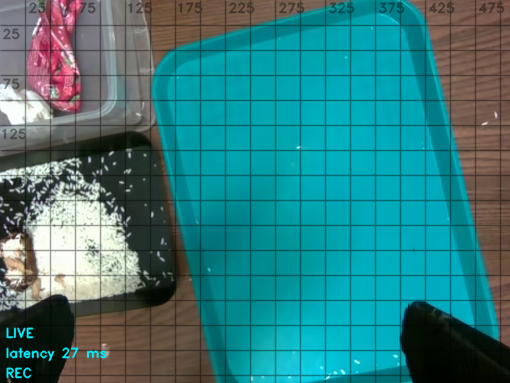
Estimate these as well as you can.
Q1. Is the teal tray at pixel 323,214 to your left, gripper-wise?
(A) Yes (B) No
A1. B

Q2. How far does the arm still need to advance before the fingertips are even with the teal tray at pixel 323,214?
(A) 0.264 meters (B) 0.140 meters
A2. A

